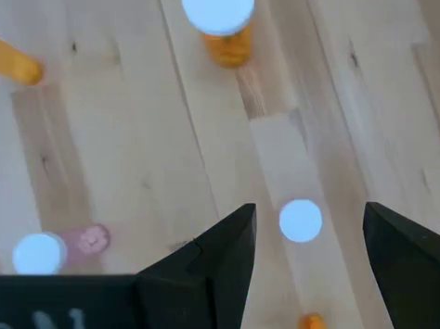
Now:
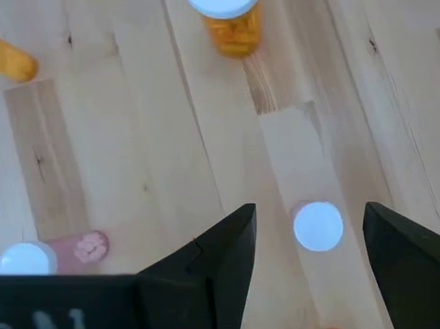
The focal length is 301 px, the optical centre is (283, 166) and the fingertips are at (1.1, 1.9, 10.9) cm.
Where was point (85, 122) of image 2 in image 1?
[88, 124]
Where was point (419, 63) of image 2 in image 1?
[394, 76]
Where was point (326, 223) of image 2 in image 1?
[307, 217]
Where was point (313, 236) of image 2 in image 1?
[296, 229]
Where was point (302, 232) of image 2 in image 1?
[286, 225]
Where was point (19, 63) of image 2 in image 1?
[26, 68]
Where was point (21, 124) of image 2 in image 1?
[27, 125]
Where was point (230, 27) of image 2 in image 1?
[224, 40]
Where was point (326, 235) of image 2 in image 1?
[307, 228]
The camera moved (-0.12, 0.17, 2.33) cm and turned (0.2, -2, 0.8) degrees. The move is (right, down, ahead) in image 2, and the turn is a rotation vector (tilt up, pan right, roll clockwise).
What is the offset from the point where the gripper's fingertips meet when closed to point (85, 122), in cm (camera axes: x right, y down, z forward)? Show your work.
Same point in image 1: (88, 124)
Lens distortion: small
Corrected for the turn = (88, 124) rotated by (-0.2, 2, -0.8) degrees = (102, 129)
Parallax in x = 102 - 85 = 17 px
Pixels from centre = 102 - 283 = -181 px
Depth = (focal length * move right - pixels from centre * move ahead) / parallax = (301 * (-0.12) - (-181) * 2.33) / 17 = (-36.12 - (-421.73)) / 17 = 385.61 / 17 = 22.7 cm
Right of the camera ≈ -15.1 cm
Down from the camera ≈ -3.3 cm
Offset = (right, down, depth) - fingertips = (-15.1, -3.3, 22.7) - (1.1, 1.9, 10.9) = (-16.2, -5.2, 11.8) cm
Between the fingers? no
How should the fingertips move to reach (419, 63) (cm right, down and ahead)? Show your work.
Same point in image 1: (394, 76)
Lens distortion: small
Corrected for the turn = (394, 76) rotated by (-0.2, 2, -0.8) degrees = (405, 74)
Parallax in x = 405 - 419 = -14 px
Pixels from centre = 405 - 283 = 122 px
Depth = (focal length * move right - pixels from centre * move ahead) / parallax = (301 * (-0.12) - 122 * 2.33) / (-14) = (-36.12 - 284.26) / (-14) = -320.38 / (-14) = 22.9 cm
Right of the camera = (x - centre x) * depth / focal length = (419 - 283) * 22.9 / 301 = 10.3 cm
Down from the camera = (y - centre y) * depth / focal length = (63 - 166) * 22.9 / 301 = -7.8 cm
Offset = (right, down, depth) - fingertips = (10.3, -7.8, 22.9) - (1.1, 1.9, 10.9) = (9.2, -9.7, 12.0) cm
Between the fingers? no
